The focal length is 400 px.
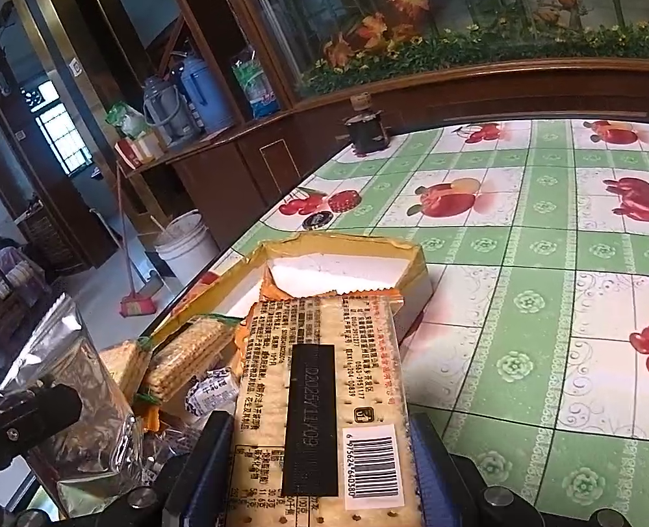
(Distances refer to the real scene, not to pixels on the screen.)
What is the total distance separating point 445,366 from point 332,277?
0.15m

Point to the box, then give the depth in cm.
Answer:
(411, 273), 26.4 cm

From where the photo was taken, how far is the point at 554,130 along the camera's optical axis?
47.2cm

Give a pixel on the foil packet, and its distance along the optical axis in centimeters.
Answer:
(80, 383), 16.0 centimeters

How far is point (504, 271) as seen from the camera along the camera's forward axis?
0.29 m

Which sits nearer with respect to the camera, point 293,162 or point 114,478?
point 114,478

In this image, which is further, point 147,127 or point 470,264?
point 147,127

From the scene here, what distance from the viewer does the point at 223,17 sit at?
4.647 feet

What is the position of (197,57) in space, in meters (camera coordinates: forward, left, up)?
(1.500, 0.529, 0.901)

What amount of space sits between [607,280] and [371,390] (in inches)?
8.99

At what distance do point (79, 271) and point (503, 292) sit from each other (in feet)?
13.54

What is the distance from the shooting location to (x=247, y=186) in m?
1.58

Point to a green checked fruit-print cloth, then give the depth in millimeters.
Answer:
[632,273], 234 millimeters

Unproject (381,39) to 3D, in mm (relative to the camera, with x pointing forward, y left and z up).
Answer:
(1174, -188, 748)

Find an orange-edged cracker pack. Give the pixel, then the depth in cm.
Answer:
(320, 409), 11.3 cm

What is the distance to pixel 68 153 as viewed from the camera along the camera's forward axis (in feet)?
13.63

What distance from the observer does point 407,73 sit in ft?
3.94

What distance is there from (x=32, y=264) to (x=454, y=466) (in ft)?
11.95

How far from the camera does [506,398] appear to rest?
7.94 inches

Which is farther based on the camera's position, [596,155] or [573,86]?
[573,86]

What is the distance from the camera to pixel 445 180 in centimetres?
45.1
